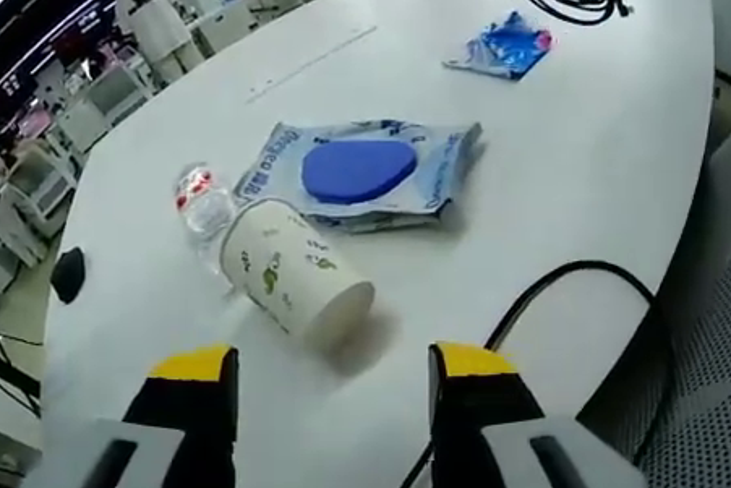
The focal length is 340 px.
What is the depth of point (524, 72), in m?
0.322
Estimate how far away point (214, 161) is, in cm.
44.1
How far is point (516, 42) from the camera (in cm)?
35.8
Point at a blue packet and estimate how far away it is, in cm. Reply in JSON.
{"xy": [504, 51], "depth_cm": 35.2}
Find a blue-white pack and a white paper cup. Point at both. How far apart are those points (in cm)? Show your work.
Blue-white pack: at (277, 175), depth ≈ 33.1 cm
White paper cup: at (277, 258), depth ≈ 18.4 cm
Difference in the image plane ≈ 6.0 cm
Depth difference = 33.1 - 18.4 = 14.7 cm
Distance = √(difference in the image plane² + depth difference²) = √(6.0² + 14.7²) = 15.9 cm
